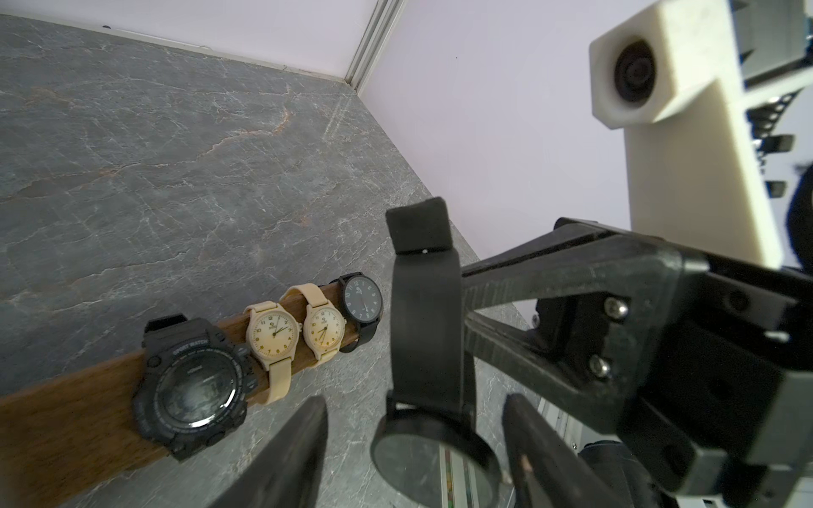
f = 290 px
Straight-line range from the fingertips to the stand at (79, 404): 15.8 centimeters.
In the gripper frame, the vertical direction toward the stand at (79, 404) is down.
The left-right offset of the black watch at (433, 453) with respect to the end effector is 0.6 centimeters right.
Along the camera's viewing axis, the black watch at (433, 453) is 7.9 centimeters out.
